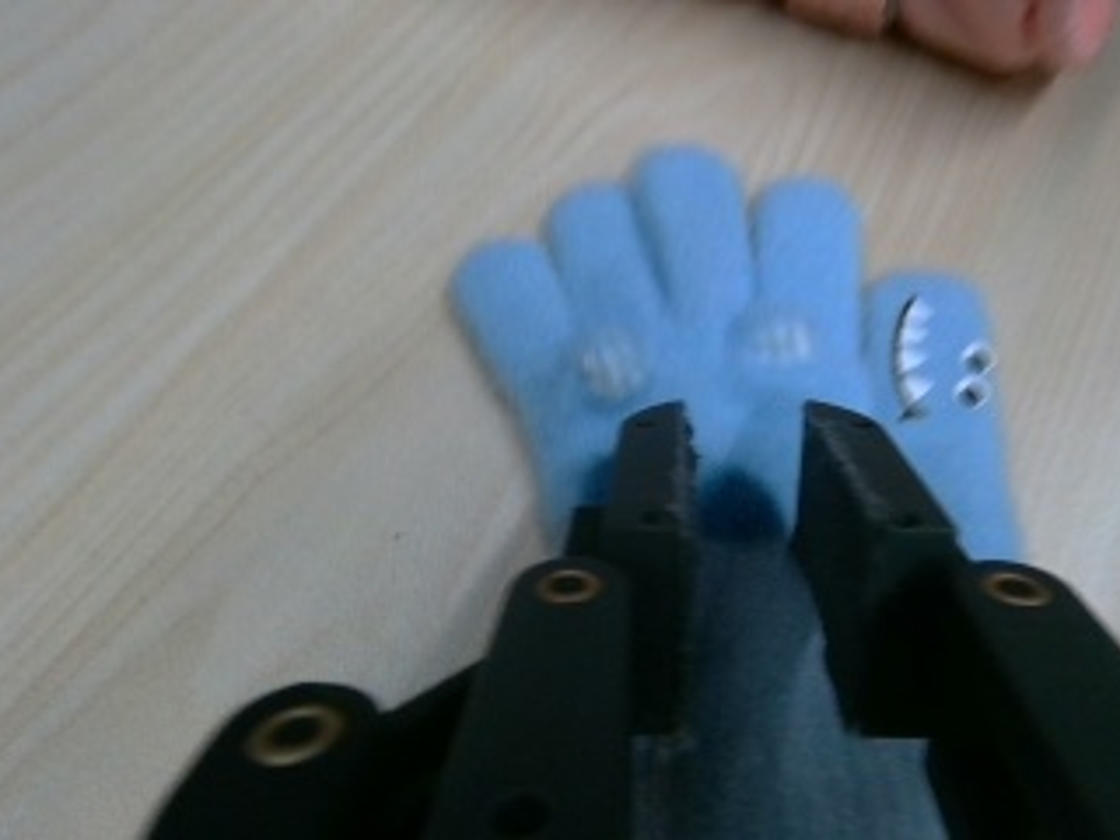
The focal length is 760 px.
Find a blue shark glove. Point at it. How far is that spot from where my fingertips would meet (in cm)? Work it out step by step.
Where the fingertips would meet: pixel (748, 463), depth ≈ 11.2 cm
Blue shark glove: pixel (680, 299), depth ≈ 12.2 cm
Forward = object depth − fingertip depth = 12.2 − 11.2 = 1.0 cm
Right of the fingertips ≈ -1.0 cm
Down from the fingertips ≈ -2.6 cm
Total distance = √(forward² + right² + down²) = √(1.0² + (-1.0)² + (-2.6)²) = 3.0 cm
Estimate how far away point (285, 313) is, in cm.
13.4
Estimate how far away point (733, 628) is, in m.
0.096
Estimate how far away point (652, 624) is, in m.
0.074
